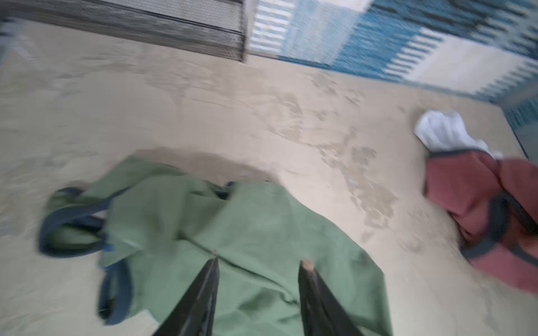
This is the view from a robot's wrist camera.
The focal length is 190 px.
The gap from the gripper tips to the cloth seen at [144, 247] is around 0.130 metres.
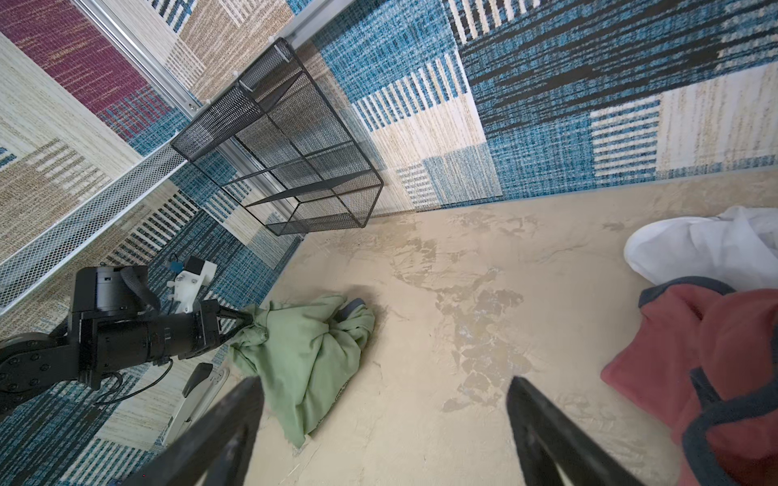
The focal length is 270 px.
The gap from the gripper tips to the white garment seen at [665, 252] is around 0.364 metres.
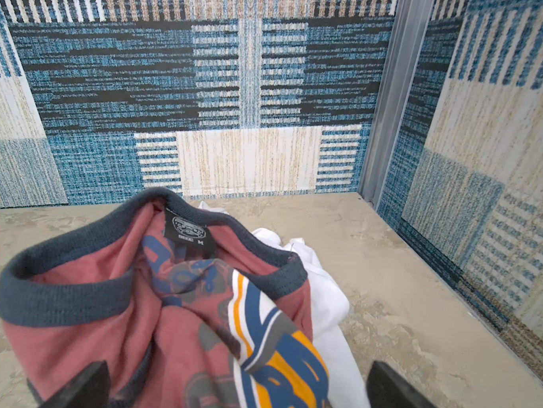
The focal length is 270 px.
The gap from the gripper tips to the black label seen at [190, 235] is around 0.106 metres.
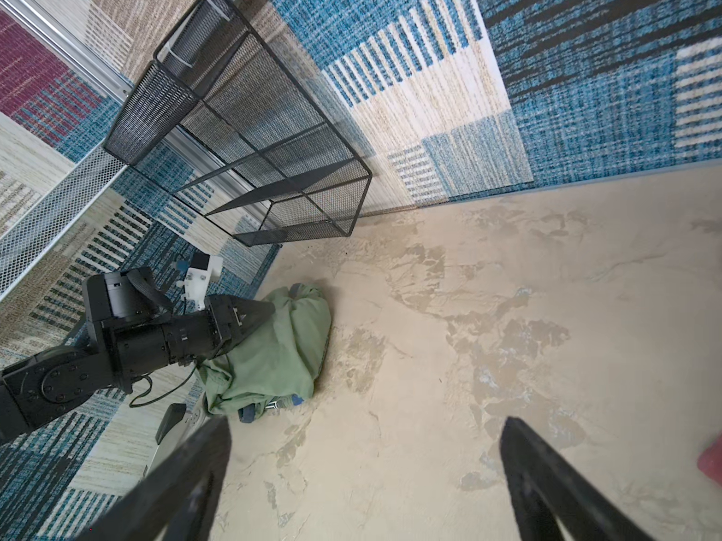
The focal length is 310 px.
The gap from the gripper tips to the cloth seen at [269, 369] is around 0.408 metres.
